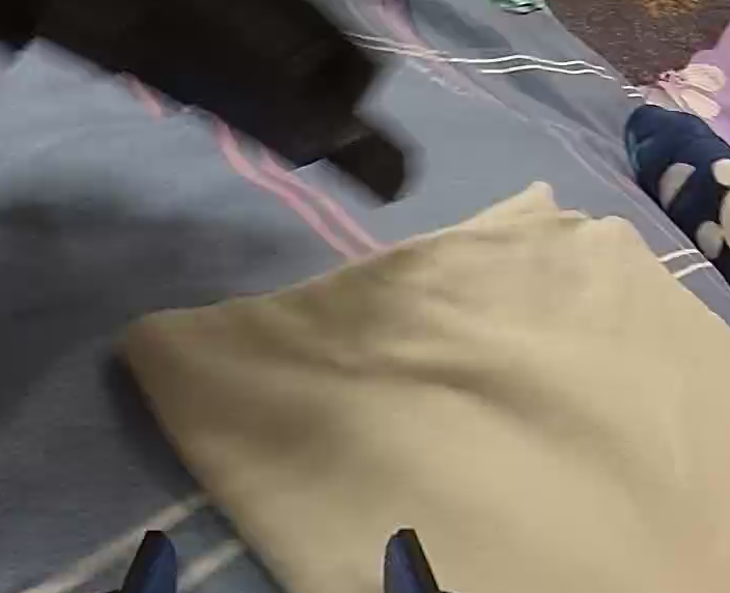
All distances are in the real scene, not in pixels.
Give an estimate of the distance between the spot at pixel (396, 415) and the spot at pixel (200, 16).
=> 10.8 centimeters
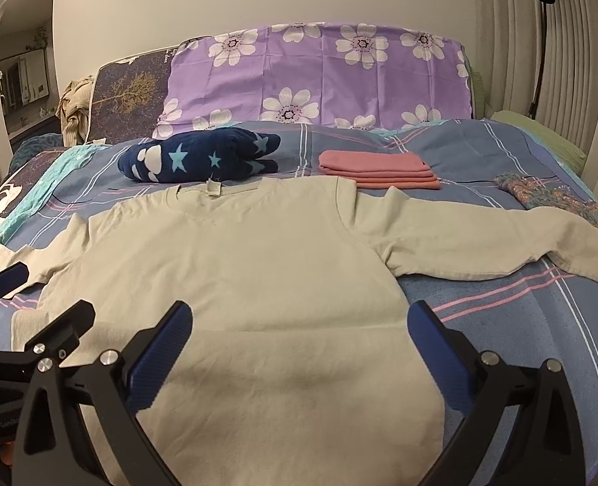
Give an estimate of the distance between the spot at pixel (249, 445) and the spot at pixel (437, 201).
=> 37.9 centimeters
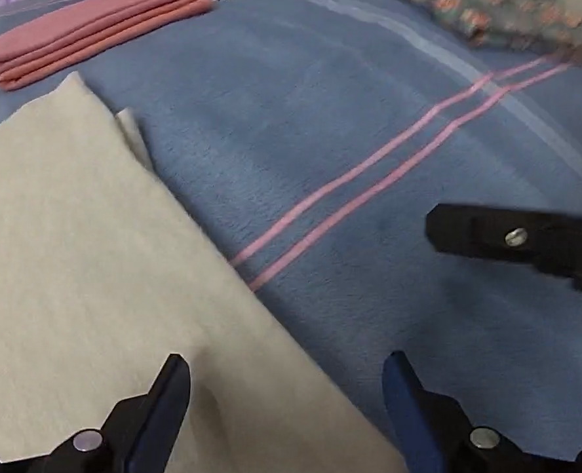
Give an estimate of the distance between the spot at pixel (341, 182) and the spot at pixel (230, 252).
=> 6.1 centimeters
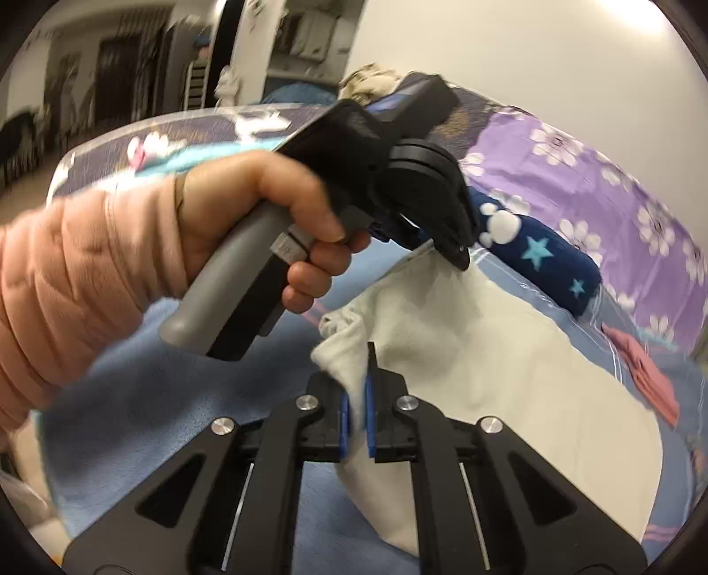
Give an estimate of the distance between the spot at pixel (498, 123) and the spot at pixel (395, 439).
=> 128.1 centimeters
